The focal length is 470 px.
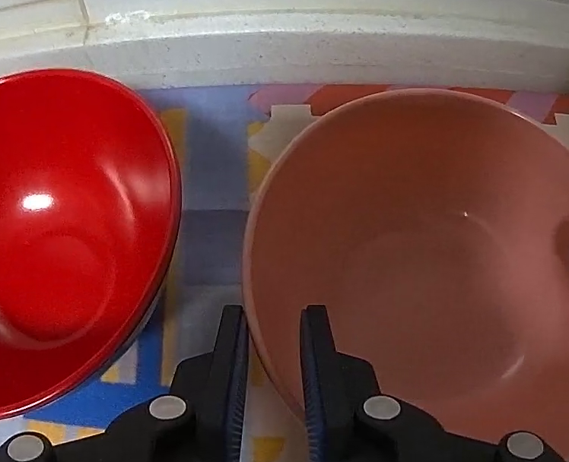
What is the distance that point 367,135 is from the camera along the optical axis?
15.1cm

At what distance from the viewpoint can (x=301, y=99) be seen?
203 millimetres

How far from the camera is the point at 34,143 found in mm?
152

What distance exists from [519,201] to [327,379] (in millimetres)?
110

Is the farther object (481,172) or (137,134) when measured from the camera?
(481,172)

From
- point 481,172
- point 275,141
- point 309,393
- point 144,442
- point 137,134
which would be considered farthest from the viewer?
point 275,141

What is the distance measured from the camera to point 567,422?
113mm

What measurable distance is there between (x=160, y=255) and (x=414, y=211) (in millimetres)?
97

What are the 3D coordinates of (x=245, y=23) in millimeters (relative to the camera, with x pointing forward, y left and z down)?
(186, 17, -89)

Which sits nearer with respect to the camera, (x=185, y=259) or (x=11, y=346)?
(x=11, y=346)

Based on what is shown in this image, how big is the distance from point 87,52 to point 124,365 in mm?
135

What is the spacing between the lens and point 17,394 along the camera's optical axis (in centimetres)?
11.1

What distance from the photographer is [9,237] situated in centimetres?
15.9

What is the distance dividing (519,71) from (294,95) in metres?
0.11

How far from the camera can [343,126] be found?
0.15 meters

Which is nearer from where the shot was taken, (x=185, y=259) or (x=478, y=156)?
(x=478, y=156)

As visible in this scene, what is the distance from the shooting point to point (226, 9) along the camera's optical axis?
18.6cm

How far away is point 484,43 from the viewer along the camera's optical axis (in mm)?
192

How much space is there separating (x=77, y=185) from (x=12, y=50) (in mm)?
87

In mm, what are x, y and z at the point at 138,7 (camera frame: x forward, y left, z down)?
(181, 64, -98)

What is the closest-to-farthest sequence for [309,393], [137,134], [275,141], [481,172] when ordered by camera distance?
[309,393] < [137,134] < [481,172] < [275,141]

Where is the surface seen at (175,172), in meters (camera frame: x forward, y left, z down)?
(0.121, 0.029, -0.015)

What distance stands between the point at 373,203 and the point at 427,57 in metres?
0.09
